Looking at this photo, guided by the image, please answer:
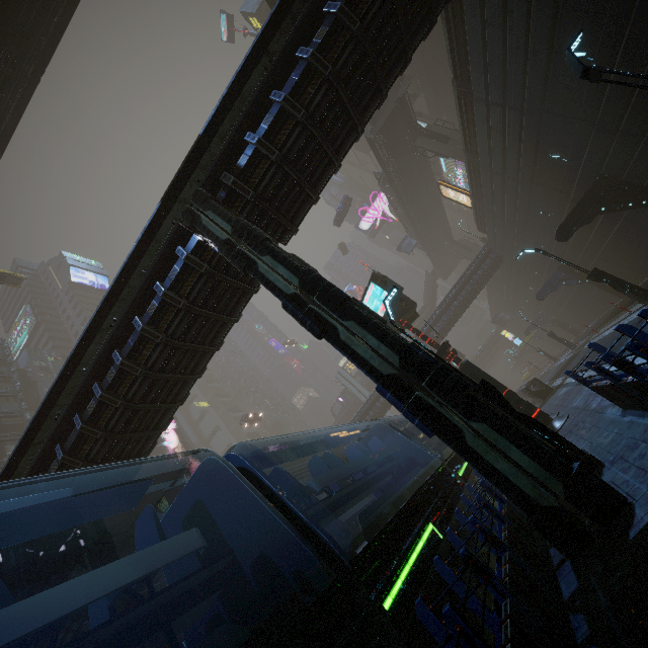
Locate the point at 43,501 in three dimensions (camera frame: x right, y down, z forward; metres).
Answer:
(-3.34, 2.11, 3.85)

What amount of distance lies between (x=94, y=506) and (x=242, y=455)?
2131 mm

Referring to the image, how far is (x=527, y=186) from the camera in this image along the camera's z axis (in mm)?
21062

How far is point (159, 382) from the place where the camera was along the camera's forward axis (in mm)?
11133

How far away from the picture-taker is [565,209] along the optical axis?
21.2 meters

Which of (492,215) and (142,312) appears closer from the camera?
(142,312)

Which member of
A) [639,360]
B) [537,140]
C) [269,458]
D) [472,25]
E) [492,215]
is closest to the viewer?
[269,458]

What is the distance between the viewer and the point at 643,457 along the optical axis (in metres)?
4.99

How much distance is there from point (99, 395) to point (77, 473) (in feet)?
10.8

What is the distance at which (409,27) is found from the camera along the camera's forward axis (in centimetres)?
993

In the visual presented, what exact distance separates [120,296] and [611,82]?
14.4 m

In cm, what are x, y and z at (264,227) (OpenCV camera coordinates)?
(-192, -314, 1051)

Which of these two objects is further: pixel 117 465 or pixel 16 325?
pixel 16 325

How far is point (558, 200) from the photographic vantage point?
20.7m

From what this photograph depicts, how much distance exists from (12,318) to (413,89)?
92.4 metres

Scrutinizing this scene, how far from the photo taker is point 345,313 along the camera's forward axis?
270 inches

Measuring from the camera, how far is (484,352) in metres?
77.3

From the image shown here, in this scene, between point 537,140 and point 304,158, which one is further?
point 537,140

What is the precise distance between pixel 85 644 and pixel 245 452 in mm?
82677

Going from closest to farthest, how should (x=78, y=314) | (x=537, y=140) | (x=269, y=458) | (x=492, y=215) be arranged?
1. (x=269, y=458)
2. (x=537, y=140)
3. (x=492, y=215)
4. (x=78, y=314)

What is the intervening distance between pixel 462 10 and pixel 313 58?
10427 millimetres

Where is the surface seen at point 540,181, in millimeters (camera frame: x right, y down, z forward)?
(13448, -8850, 20156)

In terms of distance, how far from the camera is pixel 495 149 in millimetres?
19734
